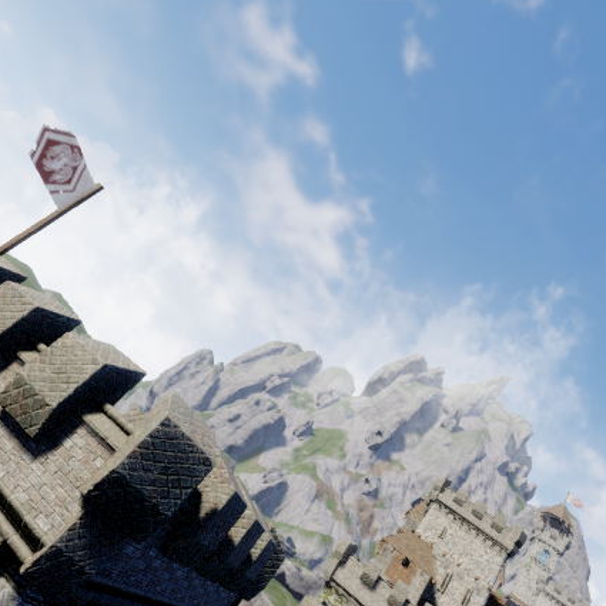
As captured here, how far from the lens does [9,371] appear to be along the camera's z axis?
9902mm

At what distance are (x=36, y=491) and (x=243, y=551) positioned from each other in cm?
614

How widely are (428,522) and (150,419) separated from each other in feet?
192

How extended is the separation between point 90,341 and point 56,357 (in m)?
0.81

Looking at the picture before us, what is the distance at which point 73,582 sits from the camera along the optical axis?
7702 millimetres

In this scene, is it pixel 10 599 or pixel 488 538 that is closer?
pixel 10 599

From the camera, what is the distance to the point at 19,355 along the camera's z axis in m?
10.0

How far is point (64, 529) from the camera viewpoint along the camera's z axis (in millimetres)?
7701

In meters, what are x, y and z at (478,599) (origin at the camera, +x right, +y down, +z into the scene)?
(20.17, 34.04, 52.45)

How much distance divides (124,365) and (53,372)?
1317 mm

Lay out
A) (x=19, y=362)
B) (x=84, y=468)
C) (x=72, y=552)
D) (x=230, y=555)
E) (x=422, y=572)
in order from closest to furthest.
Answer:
(x=72, y=552)
(x=84, y=468)
(x=19, y=362)
(x=230, y=555)
(x=422, y=572)

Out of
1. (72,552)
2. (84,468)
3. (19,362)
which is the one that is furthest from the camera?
(19,362)

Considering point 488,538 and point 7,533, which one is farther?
point 488,538

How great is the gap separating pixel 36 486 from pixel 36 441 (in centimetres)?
84

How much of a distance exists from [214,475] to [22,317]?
5.46 metres

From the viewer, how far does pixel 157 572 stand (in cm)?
1002

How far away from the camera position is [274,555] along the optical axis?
1645 cm

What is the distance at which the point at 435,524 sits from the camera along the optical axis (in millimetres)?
57616

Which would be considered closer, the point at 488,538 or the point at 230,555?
the point at 230,555

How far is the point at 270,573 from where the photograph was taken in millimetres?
16290

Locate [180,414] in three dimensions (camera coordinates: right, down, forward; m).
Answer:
(-2.35, 2.15, 8.89)

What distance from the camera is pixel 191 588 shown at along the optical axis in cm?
1208

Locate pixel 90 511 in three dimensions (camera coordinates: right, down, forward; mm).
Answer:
(-3573, 3515, 7867)
